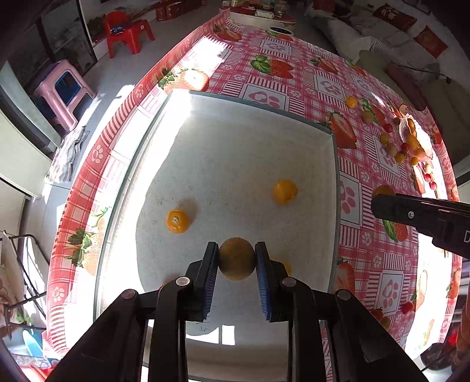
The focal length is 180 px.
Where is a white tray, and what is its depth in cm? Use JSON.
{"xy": [188, 97], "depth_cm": 18.8}
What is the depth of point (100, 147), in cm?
13.8
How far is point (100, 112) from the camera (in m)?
0.848
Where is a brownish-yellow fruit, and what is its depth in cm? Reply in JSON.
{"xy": [236, 259], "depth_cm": 10.7}
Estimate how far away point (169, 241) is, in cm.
16.1
